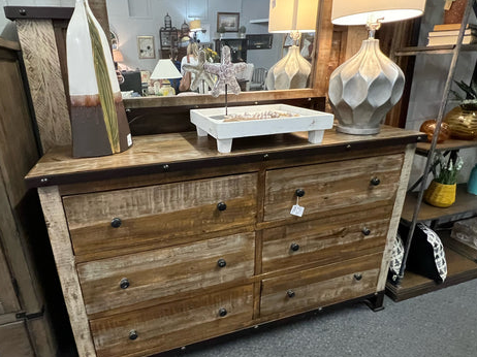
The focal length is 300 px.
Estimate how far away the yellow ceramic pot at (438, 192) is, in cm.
170.5
